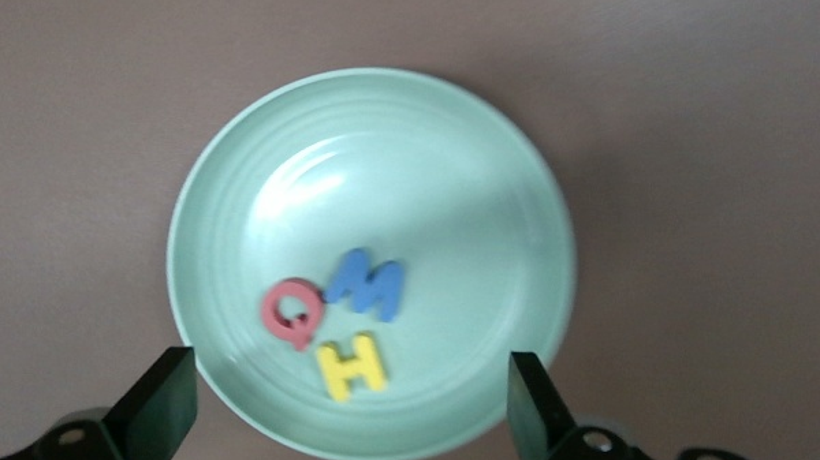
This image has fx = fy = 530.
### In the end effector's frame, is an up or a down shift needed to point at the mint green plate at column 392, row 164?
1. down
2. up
2

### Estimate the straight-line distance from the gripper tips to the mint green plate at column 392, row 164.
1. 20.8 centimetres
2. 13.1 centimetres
2

